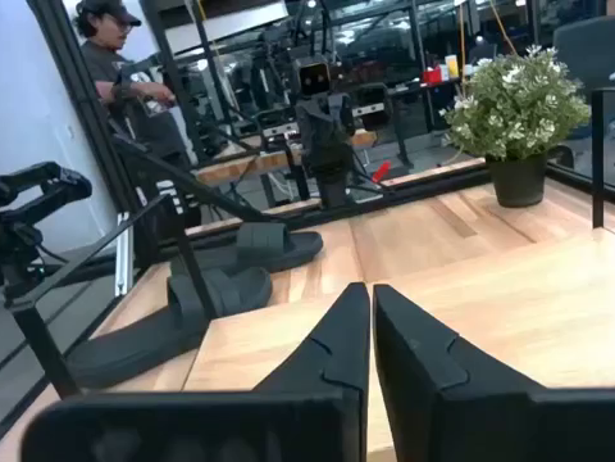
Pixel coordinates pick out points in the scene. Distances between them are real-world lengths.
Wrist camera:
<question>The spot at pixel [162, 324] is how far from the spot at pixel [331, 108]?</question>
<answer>Close to 362 mm.</answer>
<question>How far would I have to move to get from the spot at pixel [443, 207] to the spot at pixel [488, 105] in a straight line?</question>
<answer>I'd say 194 mm.</answer>
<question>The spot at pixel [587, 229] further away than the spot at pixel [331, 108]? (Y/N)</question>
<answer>N</answer>
